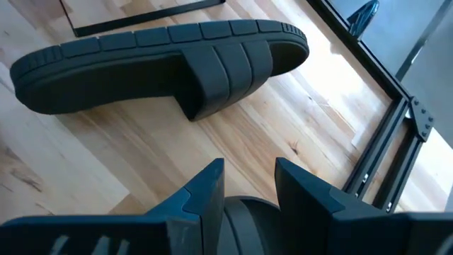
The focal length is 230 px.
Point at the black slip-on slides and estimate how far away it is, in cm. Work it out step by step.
Position in the image: (163, 64)
Endpoints: (15, 91), (305, 59)
Size in the image = sqrt((305 - 15)^2 + (91 - 59)^2) = 292 px
True size: about 25.7 cm
Distance from the camera = focal length * true size / size in the image = 230 * 25.7 / 292 = 20.2 cm
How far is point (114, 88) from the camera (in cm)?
20.5
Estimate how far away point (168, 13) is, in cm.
29.8
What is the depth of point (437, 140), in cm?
42.9
